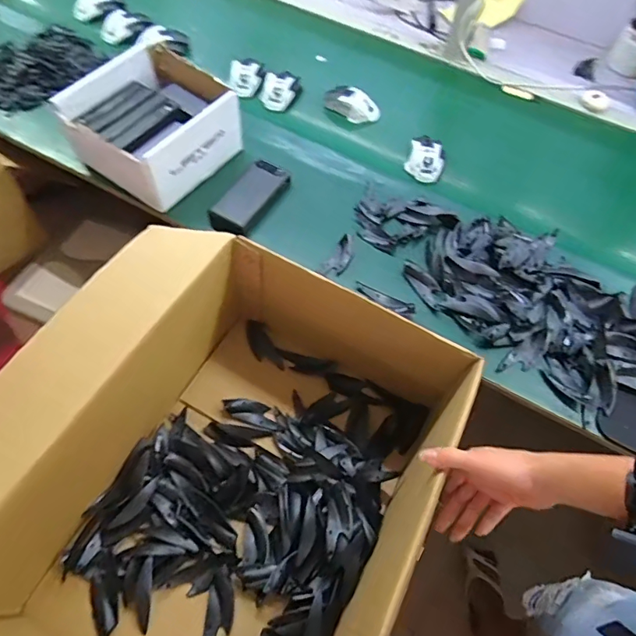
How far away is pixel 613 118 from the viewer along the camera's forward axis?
3.419 feet

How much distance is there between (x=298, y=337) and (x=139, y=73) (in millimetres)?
554

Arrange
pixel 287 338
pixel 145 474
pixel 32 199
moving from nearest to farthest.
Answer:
pixel 145 474 < pixel 287 338 < pixel 32 199

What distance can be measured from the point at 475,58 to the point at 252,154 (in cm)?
58.1

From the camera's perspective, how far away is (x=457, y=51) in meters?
1.087

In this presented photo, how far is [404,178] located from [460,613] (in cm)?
102.0

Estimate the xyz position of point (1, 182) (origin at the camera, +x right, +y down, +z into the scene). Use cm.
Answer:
(-59.9, -25.6, 90.4)

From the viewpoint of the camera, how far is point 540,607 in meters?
0.794

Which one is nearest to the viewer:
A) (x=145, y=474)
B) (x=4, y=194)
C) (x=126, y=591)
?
(x=126, y=591)

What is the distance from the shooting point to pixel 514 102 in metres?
1.056

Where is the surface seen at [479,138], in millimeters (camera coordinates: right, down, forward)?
(351, -390, 1035)

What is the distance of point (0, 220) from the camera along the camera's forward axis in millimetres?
940

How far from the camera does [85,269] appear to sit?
103.6cm

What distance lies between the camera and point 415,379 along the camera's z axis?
70.6 centimetres

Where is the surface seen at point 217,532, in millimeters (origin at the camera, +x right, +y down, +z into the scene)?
(-134, 288, 640)

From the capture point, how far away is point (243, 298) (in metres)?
0.763

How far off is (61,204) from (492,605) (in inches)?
52.42

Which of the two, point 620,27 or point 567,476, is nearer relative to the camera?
point 567,476

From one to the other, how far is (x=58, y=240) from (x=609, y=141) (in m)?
1.206

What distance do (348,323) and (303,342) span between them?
0.135 m

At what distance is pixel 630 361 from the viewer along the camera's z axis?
69.4 centimetres

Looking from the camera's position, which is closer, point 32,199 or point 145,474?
point 145,474

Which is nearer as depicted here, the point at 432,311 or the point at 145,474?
the point at 145,474
